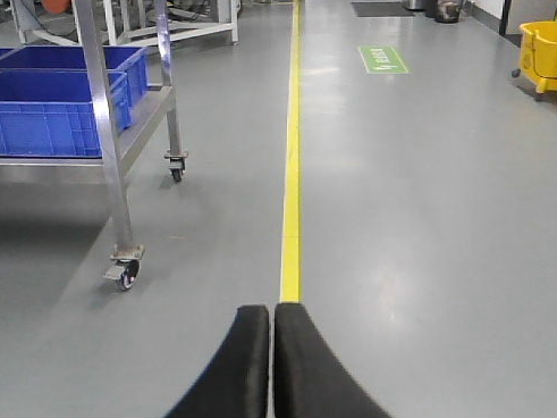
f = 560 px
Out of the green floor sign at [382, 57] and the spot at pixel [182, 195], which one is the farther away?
the green floor sign at [382, 57]
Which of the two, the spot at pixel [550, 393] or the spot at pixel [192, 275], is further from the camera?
the spot at pixel [192, 275]
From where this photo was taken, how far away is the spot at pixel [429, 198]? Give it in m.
2.17 m
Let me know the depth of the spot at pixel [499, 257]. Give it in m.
1.82 m
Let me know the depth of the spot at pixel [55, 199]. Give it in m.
2.19 m
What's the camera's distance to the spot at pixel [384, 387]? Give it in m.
1.34 m
